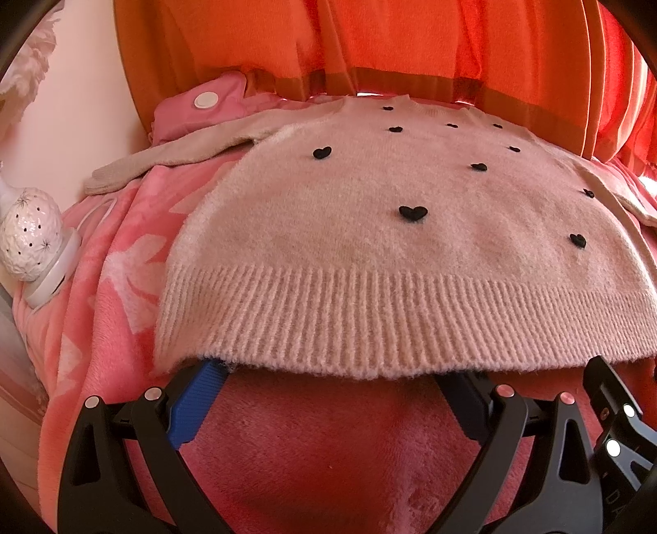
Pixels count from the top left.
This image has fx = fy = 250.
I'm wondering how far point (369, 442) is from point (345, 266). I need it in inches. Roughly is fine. ~3 inches.
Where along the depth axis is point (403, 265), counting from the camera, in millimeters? ~122 millimeters.
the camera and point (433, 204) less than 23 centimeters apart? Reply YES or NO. YES.
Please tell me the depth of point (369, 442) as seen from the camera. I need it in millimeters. ~90 millimeters.
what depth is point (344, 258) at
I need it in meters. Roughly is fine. ~0.13 meters.
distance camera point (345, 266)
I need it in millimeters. ~126 millimeters.
